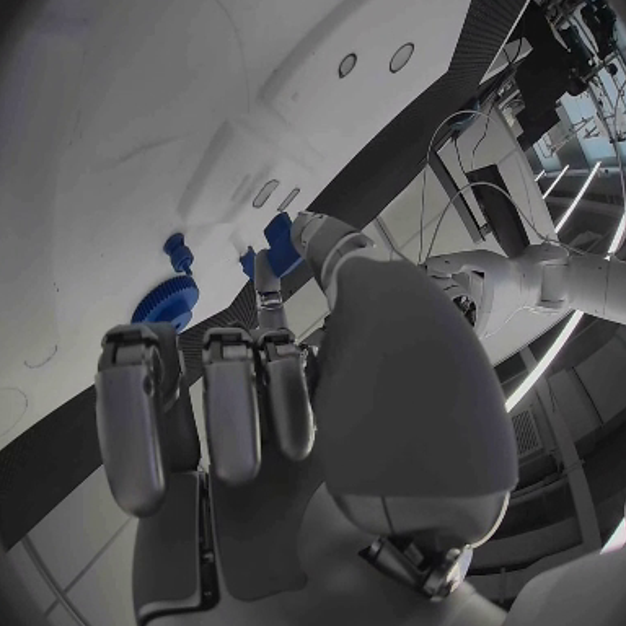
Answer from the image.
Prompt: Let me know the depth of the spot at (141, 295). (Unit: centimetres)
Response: 13.2 centimetres

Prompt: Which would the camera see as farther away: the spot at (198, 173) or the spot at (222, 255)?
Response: The spot at (222, 255)

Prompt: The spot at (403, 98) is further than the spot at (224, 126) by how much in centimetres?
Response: 7.6 centimetres

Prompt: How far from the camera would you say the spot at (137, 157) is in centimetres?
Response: 6.2 centimetres

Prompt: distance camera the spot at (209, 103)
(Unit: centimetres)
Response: 6.9 centimetres

